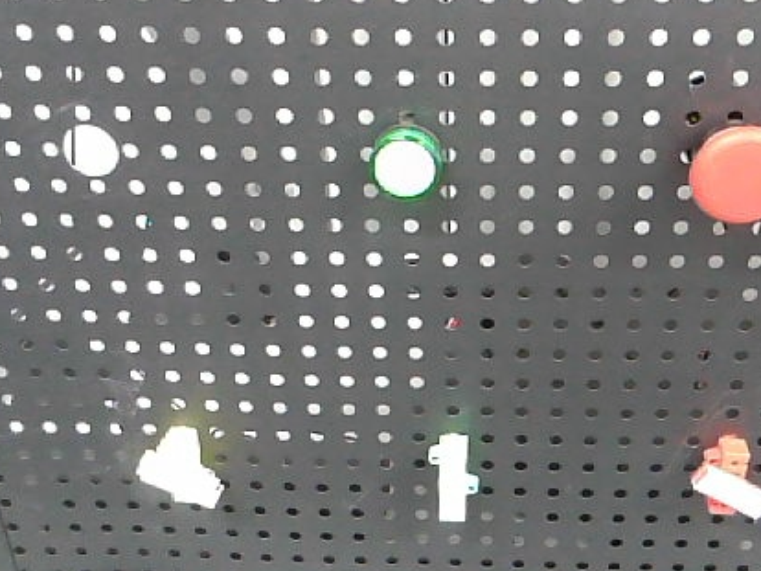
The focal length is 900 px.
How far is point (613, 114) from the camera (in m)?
0.35
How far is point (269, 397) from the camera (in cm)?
41.2
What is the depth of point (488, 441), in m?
0.42
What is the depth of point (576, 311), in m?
0.39
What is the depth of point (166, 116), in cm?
35.4
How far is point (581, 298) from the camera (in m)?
0.38
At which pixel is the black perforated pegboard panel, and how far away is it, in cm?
(346, 237), 37.5 cm
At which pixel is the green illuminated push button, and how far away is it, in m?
(405, 162), 0.346 m
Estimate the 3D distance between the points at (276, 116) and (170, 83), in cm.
4.2
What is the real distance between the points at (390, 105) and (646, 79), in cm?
9.8
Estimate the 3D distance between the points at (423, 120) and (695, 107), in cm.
10.4
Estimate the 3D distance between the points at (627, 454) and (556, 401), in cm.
4.5
